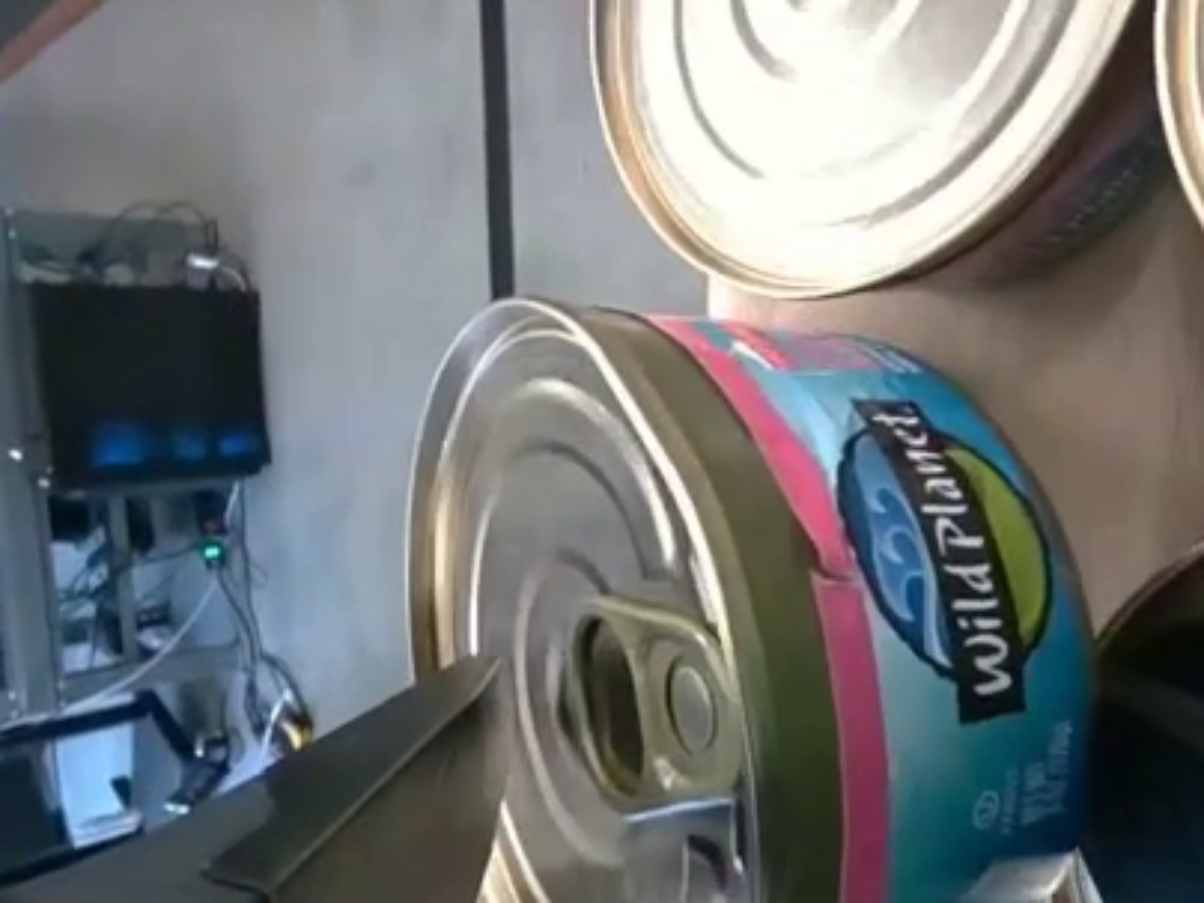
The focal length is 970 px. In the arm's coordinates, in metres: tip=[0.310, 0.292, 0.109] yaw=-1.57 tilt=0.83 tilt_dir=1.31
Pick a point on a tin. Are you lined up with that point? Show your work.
Tin: at (755, 675)
Spot straight below the gripper: (790, 702)
Error right in the picture ≈ 0.012 m (measured parallel to the ground, though from here the point appears left of the landing spot)
Error up in the picture ≈ 0.010 m
Picture right, in the arm's axes = (cos(yaw), sin(yaw)) = (cos(-1.57), sin(-1.57)) = (0.001, -1.000)
Picture up, in the arm's axes = (-sin(yaw), cos(yaw)) = (1.000, 0.001)
Move = error right * picture right + error up * picture up = 0.012 * (0.001, -1.000) + 0.010 * (1.000, 0.001) = (0.010, -0.012) m
Goal = tip + move = (0.310, 0.292) + (0.010, -0.012) = (0.320, 0.280) m
Distance to move = sqrt(0.010^2 + (-0.012)^2) = 0.016 m
Lined up (within 0.02 m)? 0.016 < 0.02, so yes
